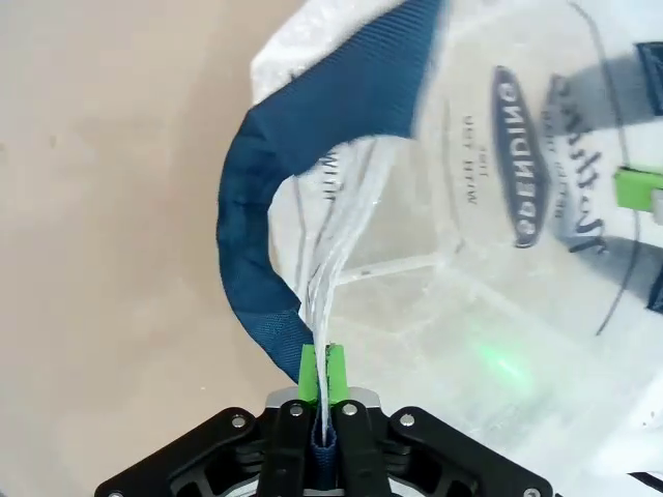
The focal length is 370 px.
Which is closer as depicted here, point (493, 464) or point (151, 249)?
point (493, 464)

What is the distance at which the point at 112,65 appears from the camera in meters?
0.282

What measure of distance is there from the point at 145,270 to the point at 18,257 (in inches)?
5.90

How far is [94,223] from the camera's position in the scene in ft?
1.050

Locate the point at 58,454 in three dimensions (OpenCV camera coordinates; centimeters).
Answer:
(-36.7, 24.3, 34.7)

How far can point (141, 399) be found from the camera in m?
0.387

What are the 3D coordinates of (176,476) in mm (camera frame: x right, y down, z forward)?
(-37, 48, 71)

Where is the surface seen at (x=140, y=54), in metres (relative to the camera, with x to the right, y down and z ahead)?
(-0.196, -0.211, 0.290)

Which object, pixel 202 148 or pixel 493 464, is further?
pixel 202 148

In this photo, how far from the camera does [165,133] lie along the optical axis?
32.6 cm

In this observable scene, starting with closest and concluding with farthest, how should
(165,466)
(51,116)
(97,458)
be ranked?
(165,466) < (51,116) < (97,458)

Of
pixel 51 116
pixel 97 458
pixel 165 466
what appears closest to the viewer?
pixel 165 466

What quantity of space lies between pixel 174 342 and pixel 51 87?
1.011 feet

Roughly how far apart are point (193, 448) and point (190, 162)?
32.6 centimetres

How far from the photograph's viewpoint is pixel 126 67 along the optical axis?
0.948 ft

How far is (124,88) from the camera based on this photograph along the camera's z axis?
29.5cm

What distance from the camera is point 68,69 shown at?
26.2cm

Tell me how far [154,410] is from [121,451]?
0.087 m

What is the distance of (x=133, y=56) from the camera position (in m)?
0.288

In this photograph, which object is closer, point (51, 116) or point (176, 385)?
point (51, 116)

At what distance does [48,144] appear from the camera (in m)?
0.276

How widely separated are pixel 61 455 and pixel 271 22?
1.908 feet

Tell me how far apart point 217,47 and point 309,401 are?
0.359m
